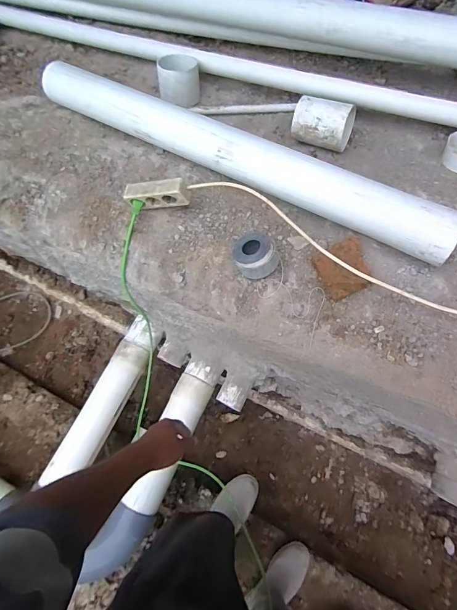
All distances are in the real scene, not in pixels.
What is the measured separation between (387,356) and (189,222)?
0.550 meters

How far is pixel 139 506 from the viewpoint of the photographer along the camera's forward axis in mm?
1089

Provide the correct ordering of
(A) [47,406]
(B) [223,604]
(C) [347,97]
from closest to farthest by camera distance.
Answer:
(B) [223,604] → (C) [347,97] → (A) [47,406]

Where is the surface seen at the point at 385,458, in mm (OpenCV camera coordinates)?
(605, 573, 1376)

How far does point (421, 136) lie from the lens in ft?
2.972

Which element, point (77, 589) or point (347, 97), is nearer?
point (347, 97)

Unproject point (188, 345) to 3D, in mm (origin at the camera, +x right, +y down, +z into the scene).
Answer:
(-128, 124, 1234)

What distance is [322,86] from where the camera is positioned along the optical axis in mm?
1014

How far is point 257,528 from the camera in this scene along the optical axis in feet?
4.261

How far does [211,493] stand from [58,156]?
120.3cm

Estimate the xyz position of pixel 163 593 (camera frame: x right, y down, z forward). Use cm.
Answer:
(-8.2, 38.3, 54.1)

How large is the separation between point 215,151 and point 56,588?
2.471 ft

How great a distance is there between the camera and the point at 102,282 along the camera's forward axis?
1.040m

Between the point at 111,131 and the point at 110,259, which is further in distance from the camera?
the point at 111,131

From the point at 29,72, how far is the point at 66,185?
0.582 meters

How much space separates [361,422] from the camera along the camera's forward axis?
3.809 feet

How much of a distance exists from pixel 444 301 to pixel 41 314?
1.740m

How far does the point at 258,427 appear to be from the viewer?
5.102 feet

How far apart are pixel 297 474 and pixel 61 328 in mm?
1244

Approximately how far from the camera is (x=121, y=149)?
0.970 metres

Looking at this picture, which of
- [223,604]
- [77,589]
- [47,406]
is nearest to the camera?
[223,604]

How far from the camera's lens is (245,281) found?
2.628ft

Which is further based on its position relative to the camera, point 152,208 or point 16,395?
point 16,395
